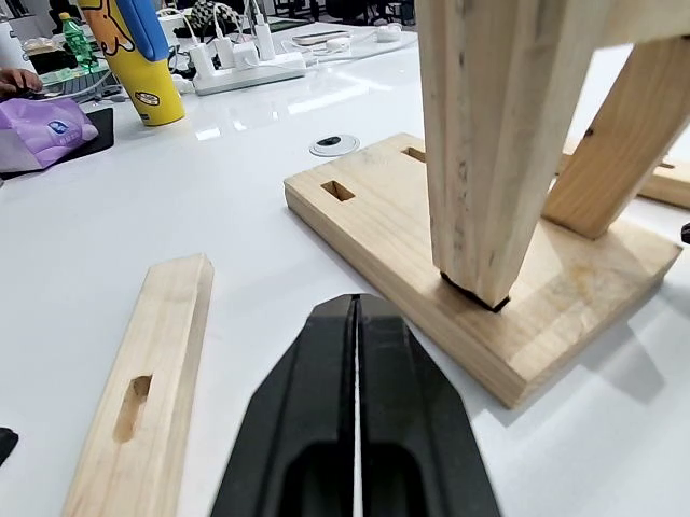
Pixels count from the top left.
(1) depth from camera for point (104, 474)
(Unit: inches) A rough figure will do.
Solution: Approximately 5 inches.
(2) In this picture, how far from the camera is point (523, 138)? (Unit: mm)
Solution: I'd say 83 millimeters.
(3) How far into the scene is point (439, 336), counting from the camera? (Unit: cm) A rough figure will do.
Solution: It's 17 centimeters away.
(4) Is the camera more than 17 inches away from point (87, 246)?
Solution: No
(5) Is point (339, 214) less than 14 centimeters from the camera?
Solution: No
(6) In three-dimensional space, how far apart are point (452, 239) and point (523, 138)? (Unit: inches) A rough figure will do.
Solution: roughly 2 inches
